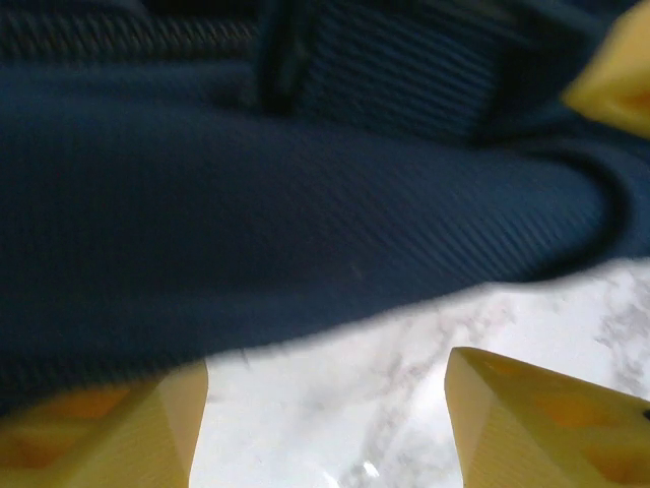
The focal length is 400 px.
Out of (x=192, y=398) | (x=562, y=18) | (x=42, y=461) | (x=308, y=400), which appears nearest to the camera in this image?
(x=562, y=18)

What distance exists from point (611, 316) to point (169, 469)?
360 mm

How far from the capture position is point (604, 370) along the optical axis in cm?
29.5

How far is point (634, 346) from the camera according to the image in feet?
1.049

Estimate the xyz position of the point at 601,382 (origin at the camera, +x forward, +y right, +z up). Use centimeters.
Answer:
(28.9, 20.5, -10.2)

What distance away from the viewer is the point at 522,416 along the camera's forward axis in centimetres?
6.2

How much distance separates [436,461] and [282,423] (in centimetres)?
9.0

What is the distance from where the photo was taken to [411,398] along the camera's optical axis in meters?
0.216

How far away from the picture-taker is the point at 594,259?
0.163 feet

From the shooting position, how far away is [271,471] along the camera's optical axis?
0.174 meters

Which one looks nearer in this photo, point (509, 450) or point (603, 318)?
point (509, 450)

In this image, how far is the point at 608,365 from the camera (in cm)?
29.9

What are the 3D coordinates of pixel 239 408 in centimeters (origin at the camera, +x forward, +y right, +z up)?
(17.7, -3.7, -7.3)

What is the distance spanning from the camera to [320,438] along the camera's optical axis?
7.41 inches

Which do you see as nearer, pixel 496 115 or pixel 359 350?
pixel 496 115

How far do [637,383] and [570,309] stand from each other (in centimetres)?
8.3

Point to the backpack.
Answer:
(306, 194)

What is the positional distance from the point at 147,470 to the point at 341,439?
144 millimetres
